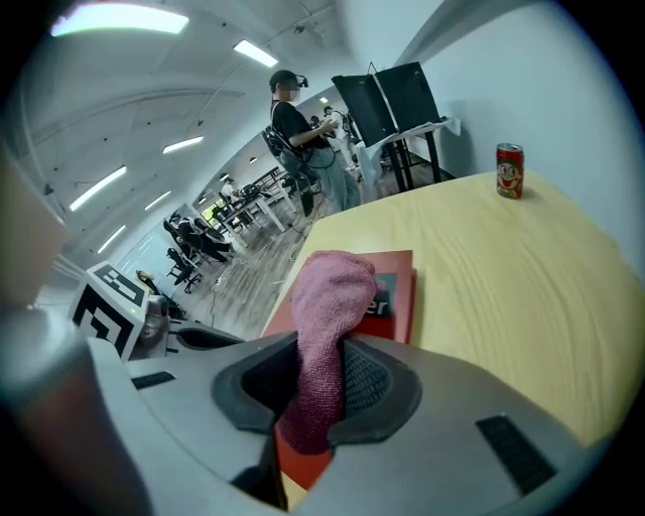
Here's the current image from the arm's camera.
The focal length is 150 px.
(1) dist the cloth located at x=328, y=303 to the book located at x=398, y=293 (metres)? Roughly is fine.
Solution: 0.08 m
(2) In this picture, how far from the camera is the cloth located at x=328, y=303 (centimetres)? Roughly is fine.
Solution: 10 cm
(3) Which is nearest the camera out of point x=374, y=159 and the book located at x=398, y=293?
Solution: the book located at x=398, y=293
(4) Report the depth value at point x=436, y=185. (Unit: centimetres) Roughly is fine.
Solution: 28 cm
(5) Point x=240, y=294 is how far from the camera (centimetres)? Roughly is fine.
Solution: 188 cm
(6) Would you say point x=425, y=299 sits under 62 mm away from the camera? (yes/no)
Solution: no
